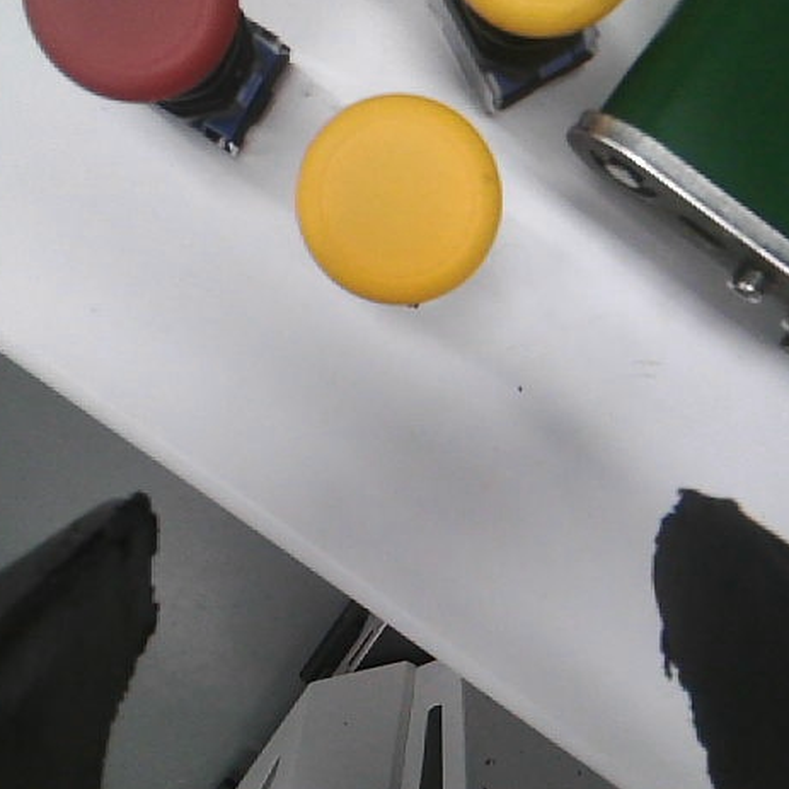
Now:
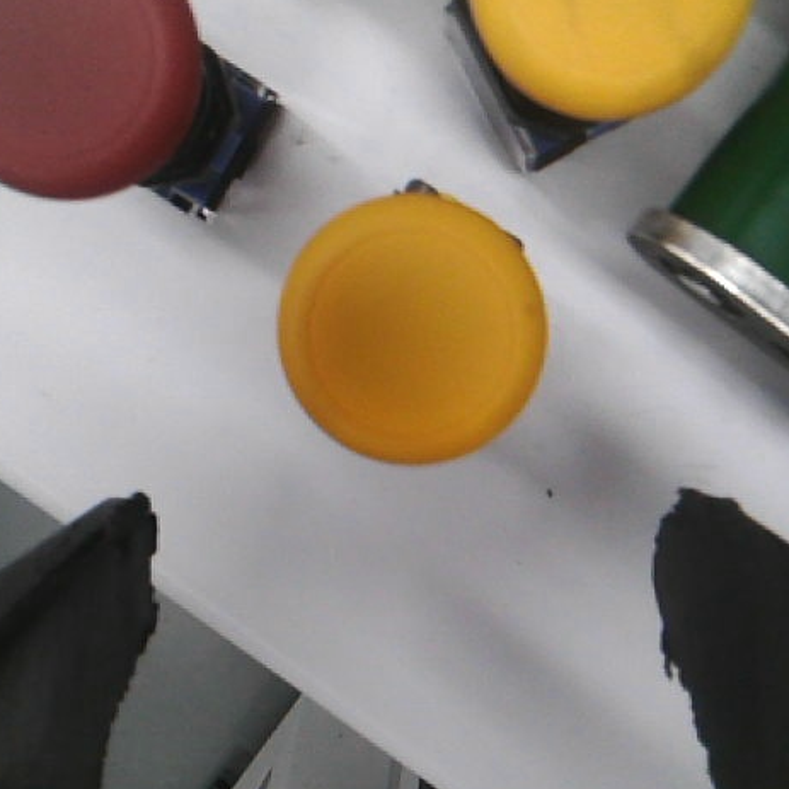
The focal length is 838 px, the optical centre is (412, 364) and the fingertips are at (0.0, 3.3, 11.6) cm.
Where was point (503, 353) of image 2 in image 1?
[468, 210]
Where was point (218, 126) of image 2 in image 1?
[244, 67]
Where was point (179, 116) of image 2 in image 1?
[226, 33]
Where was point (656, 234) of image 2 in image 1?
[587, 127]
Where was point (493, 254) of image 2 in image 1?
[458, 136]
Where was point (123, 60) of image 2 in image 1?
out of view
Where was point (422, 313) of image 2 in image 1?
[405, 181]
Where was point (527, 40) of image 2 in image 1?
out of view
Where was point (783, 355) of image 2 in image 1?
[691, 229]
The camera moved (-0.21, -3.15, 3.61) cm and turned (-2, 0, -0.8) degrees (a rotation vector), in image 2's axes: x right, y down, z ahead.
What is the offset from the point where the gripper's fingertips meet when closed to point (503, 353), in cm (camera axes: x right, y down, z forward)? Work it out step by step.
Match in image 1: (468, 210)
Lens distortion: small
Corrected for the turn = (468, 210) rotated by (2, 0, 0.8) degrees = (471, 180)
Parallax in y = 180 - 353 = -173 px
Pixels from centre = 180 - 364 = -184 px
Depth = (focal length * move down - pixels from centre * move ahead) / parallax = (838 * (-3.15) - (-184) * 3.61) / (-173) = (-2639.7 - (-664.24)) / (-173) = -1975.46 / (-173) = 11.4 cm
Right of the camera = (x - centre x) * depth / focal length = (503 - 412) * 11.4 / 838 = 1.2 cm
Down from the camera = (y - centre y) * depth / focal length = (353 - 364) * 11.4 / 838 = -0.1 cm
Offset = (right, down, depth) - fingertips = (1.2, -0.1, 11.4) - (0.0, 3.3, 11.6) = (1.2, -3.4, -0.2) cm
Between the fingers? no
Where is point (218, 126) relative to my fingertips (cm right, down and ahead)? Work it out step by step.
Match in image 1: (244, 67)
Lens distortion: small
Corrected for the turn = (244, 67) rotated by (2, 0, 0.8) degrees = (246, 31)
Parallax in y = 31 - 126 = -95 px
Pixels from centre = 31 - 364 = -333 px
Depth = (focal length * move down - pixels from centre * move ahead) / parallax = (838 * (-3.15) - (-333) * 3.61) / (-95) = (-2639.7 - (-1202.13)) / (-95) = -1437.57 / (-95) = 15.1 cm
Right of the camera = (x - centre x) * depth / focal length = (218 - 412) * 15.1 / 838 = -3.5 cm
Down from the camera = (y - centre y) * depth / focal length = (126 - 364) * 15.1 / 838 = -4.3 cm
Offset = (right, down, depth) - fingertips = (-3.5, -4.3, 15.1) - (0.0, 3.3, 11.6) = (-3.5, -7.6, 3.5) cm
Between the fingers? no
